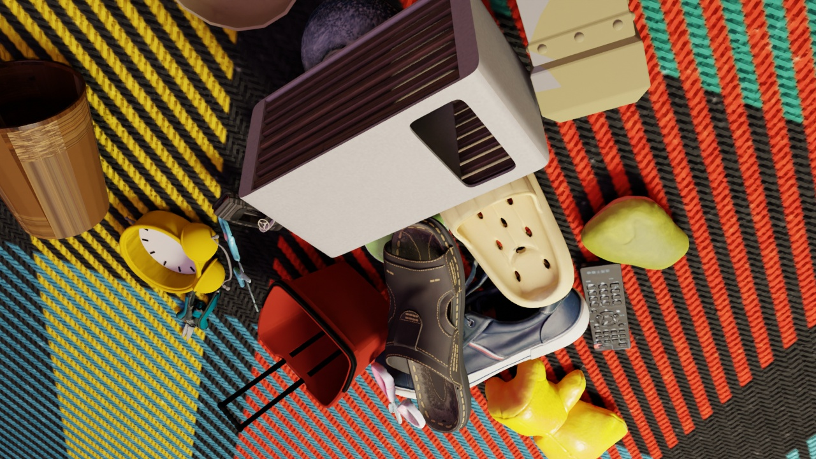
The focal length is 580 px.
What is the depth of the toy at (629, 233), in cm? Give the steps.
Edge pixels: (581, 239), (689, 239)
Real size parallel to the image plane ≈ 11.6 cm
Size in the image = 689 − 581 = 108 px
Distance from the camera = focal length × real size ÷ size in the image = 580 × 11.6 ÷ 108 = 62.3 cm
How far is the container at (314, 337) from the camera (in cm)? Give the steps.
Edge pixels: (363, 277), (232, 423)
Real size parallel to the image plane ≈ 23.3 cm
Size in the image = √((363 − 232)² + (423 − 277)²) = 196 px
Distance from the camera = focal length × real size ÷ size in the image = 580 × 23.3 ÷ 196 = 68.9 cm
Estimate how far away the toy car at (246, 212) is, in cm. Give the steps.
Edge pixels: (224, 193), (279, 230)
Real size parallel to the image plane ≈ 7.8 cm
Size in the image = √((279 − 224)² + (230 − 193)²) = 66 px
Distance from the camera = focal length × real size ÷ size in the image = 580 × 7.8 ÷ 66 = 68.5 cm
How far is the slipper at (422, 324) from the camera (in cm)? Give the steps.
Edge pixels: (428, 218), (437, 431)
Real size parallel to the image plane ≈ 23.4 cm
Size in the image = √((437 − 428)² + (431 − 218)²) = 213 px
Distance from the camera = focal length × real size ÷ size in the image = 580 × 23.4 ÷ 213 = 63.7 cm
